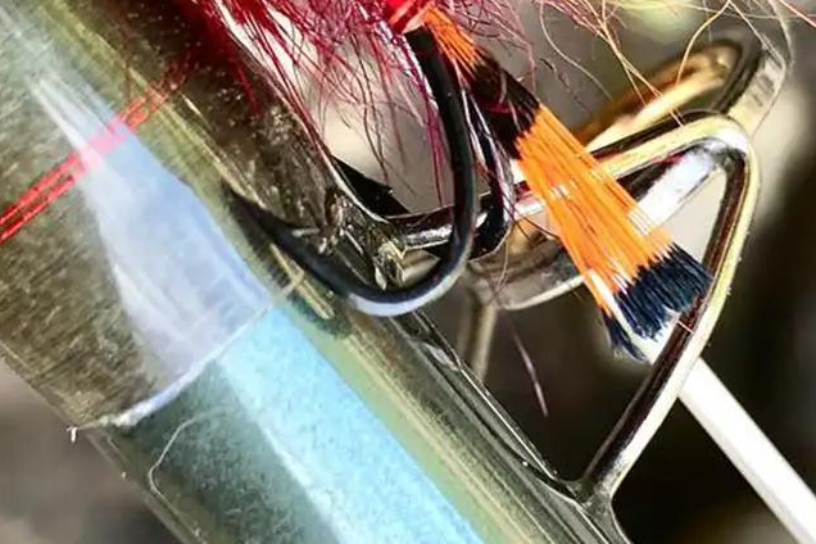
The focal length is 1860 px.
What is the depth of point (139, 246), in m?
0.06
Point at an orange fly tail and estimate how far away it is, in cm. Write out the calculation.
Pixel: (581, 198)
Edges: (430, 10), (671, 316)
Span in pixels = √((671 − 430)² + (316 − 10)²) = 390 px
True span ≈ 1.3 cm
Distance from the camera = focal length × true span ÷ span in pixels = 1860 × 1.3 ÷ 390 = 6.2 cm
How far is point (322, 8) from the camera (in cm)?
6.1
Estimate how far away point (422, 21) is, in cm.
5.9
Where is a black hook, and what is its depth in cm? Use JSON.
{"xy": [462, 203], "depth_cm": 5.9}
